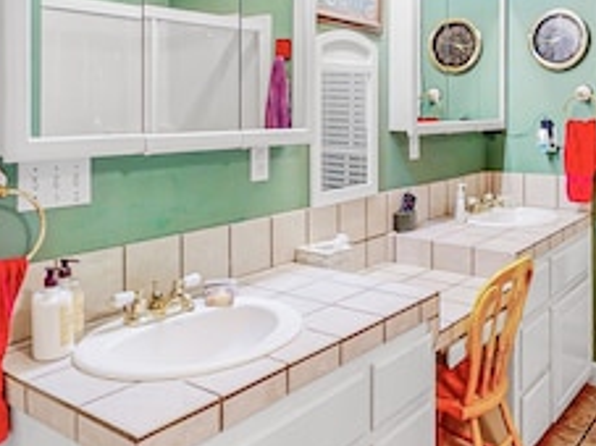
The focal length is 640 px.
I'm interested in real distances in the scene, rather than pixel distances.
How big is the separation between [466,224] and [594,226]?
0.69 metres

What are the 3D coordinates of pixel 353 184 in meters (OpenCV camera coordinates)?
(0.22, -0.15, 2.40)

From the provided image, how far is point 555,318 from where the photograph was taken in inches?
99.1

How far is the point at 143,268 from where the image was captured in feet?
5.74

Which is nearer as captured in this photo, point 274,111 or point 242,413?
point 242,413

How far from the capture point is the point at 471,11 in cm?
282

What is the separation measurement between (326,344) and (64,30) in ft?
3.06

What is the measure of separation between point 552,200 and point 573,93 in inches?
21.2

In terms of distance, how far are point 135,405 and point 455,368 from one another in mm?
1170

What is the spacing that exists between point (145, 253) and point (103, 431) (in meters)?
0.66

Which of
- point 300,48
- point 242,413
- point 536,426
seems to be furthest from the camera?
point 536,426

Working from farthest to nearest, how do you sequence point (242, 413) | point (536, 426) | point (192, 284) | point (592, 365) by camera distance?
point (592, 365), point (536, 426), point (192, 284), point (242, 413)

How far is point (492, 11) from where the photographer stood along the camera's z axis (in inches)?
116

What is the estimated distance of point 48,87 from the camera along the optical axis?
1.48 m

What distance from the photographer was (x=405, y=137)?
2645 millimetres

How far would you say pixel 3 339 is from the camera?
140cm

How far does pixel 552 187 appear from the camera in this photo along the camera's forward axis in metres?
3.03

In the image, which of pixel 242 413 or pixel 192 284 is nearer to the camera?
pixel 242 413

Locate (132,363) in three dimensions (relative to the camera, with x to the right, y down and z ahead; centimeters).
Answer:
(-34, 29, 149)

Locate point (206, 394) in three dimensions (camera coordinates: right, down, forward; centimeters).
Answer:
(-15, 29, 121)

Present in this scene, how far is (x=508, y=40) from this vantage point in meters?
3.05

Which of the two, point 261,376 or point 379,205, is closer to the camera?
point 261,376

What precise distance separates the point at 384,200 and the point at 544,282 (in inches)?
27.4
